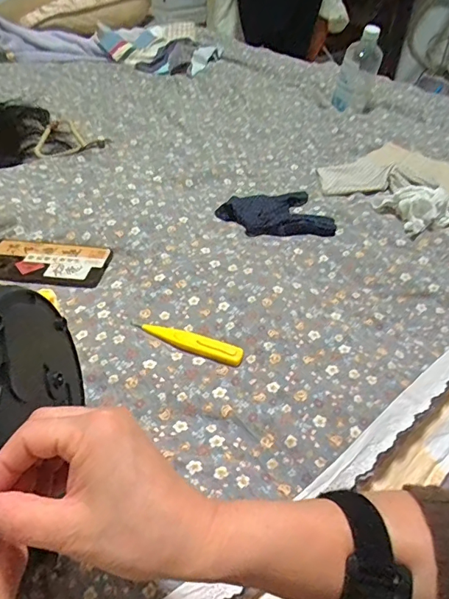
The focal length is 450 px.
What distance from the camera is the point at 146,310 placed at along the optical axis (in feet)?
1.665

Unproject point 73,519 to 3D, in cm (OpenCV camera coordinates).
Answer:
(-7.4, 10.7, 22.0)

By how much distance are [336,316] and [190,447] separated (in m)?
0.232

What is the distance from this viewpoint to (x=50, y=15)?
4.296 ft

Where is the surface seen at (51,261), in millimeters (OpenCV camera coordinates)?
(-220, -48, 574)

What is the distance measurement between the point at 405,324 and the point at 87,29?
4.284 ft

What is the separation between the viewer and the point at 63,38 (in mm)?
1215

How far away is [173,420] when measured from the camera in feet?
1.399

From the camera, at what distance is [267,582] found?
0.238 meters

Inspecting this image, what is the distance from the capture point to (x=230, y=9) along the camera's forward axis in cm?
199.4

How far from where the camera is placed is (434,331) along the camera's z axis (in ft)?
1.776

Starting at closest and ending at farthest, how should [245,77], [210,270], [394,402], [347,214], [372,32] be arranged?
[394,402], [210,270], [347,214], [372,32], [245,77]

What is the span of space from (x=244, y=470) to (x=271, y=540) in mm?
161

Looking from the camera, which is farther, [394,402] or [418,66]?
[418,66]

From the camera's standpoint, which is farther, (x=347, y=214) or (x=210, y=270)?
(x=347, y=214)

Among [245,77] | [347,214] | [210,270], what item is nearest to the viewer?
[210,270]

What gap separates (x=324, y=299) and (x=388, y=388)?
0.432 feet

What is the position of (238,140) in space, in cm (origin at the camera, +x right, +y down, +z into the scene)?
(2.7, -30.0, 85.0)

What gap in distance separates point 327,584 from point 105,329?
0.330 metres

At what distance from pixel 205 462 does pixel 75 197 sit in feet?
1.472

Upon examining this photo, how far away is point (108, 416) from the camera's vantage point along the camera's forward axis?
24.3 cm

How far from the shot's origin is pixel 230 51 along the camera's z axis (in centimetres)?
127.4
